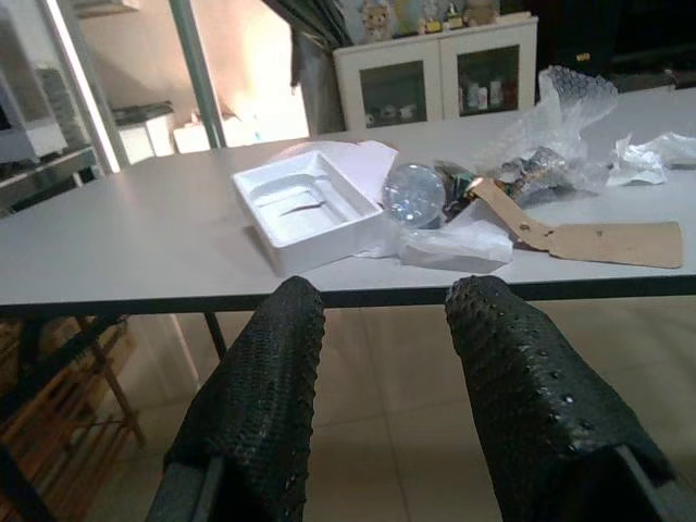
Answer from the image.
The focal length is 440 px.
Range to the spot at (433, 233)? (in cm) About 34.1 cm from the camera.
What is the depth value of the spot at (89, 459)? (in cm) 94.0 cm or so.
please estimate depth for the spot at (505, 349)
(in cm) Estimated at 7.0 cm.
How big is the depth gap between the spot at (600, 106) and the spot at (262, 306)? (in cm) Depth difference is 31.9 cm.
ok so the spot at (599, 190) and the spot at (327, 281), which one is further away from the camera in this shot My answer is the spot at (599, 190).
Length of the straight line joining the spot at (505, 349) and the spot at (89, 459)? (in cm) ~112.5 cm
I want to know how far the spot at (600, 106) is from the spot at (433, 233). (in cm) Best guess: 21.8 cm.
